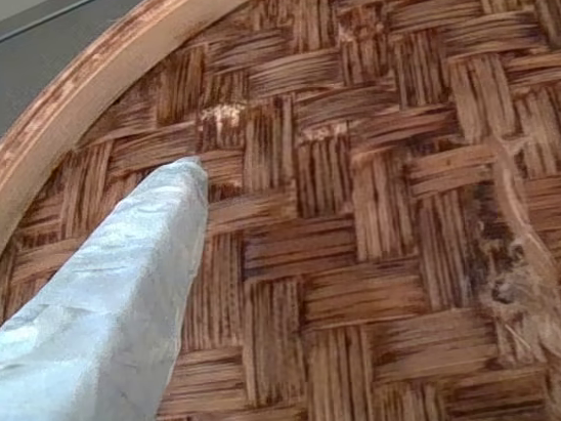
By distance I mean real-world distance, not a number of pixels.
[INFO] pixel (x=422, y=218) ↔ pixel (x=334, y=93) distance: 0.041 metres
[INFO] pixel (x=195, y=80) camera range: 0.178 metres
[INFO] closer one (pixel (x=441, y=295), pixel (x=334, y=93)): pixel (x=441, y=295)
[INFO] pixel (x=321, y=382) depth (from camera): 0.129 metres
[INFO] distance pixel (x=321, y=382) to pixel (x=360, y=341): 0.011 metres
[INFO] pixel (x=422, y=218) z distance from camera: 0.137 metres
